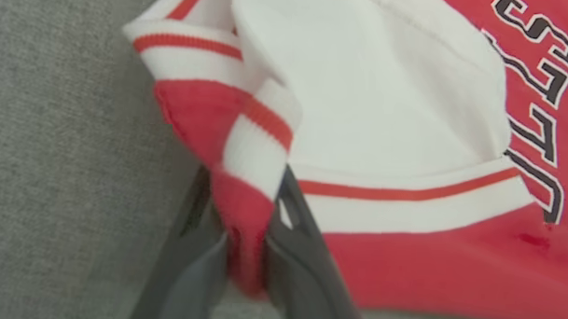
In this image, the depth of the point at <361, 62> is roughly 0.156 meters.
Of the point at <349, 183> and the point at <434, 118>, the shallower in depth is the point at <349, 183>.
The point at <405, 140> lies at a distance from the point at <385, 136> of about 0.008 meters.
